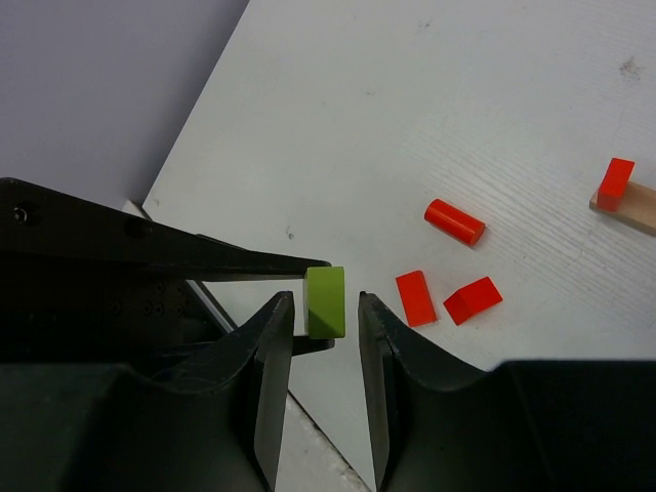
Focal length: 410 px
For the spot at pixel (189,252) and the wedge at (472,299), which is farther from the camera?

The wedge at (472,299)

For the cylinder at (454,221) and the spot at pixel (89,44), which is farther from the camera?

The spot at pixel (89,44)

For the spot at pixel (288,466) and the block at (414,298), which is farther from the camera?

The spot at pixel (288,466)

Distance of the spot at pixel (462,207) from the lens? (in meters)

0.380 m

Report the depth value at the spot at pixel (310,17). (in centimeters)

51.3 cm

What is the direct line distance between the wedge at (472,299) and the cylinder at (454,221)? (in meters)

0.071 m

